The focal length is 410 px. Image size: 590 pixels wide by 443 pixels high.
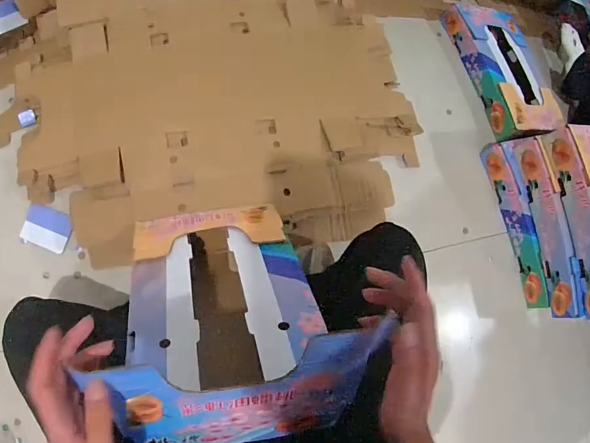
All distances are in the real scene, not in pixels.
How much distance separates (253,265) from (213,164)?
9.84 inches

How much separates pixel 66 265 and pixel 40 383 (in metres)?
0.514

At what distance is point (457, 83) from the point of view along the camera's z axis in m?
1.009

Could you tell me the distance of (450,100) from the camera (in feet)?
3.233

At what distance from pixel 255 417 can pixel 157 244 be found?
1.128 feet

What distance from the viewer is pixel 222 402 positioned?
1.155 ft

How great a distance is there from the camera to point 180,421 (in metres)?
0.352

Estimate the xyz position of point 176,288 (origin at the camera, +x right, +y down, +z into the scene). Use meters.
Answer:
(-0.164, 0.092, 0.537)

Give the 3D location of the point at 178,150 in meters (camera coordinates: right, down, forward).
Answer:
(-0.213, -0.139, 0.739)

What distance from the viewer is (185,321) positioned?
1.593 ft

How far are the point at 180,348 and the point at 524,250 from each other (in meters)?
0.839

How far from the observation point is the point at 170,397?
0.328 meters

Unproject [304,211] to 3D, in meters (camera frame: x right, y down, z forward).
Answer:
(0.020, -0.019, 0.784)

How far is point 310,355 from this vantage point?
0.343 m

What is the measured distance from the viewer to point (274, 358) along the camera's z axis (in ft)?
1.449

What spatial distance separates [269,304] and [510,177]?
707mm

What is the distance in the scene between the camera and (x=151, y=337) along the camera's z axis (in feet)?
1.518
